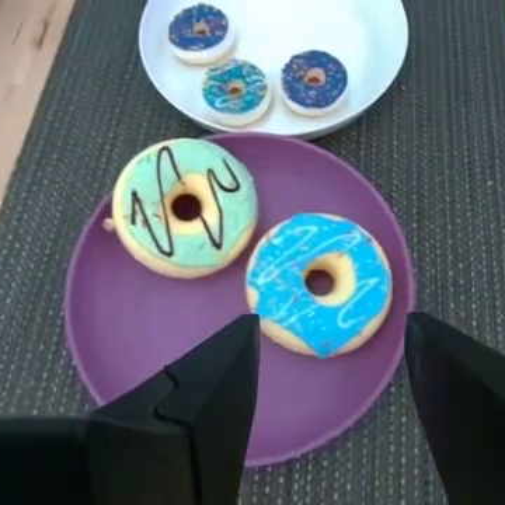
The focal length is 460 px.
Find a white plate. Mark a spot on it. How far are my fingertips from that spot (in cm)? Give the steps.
Where the fingertips would meet: pixel (337, 336), depth: about 11.0 cm
White plate: pixel (369, 58), depth: about 34.1 cm
Forward = object depth - fingertip depth = 34.1 - 11.0 = 23.1 cm
Right of the fingertips: about 4.6 cm
Down from the fingertips: about -16.9 cm
Distance = sqrt(forward^2 + right^2 + down^2) = sqrt(23.1^2 + 4.6^2 + (-16.9)^2) = 29.0 cm
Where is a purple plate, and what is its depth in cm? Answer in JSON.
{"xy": [125, 366], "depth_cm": 25.2}
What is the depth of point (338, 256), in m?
0.25
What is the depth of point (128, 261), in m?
0.28
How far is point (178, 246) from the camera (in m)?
0.25
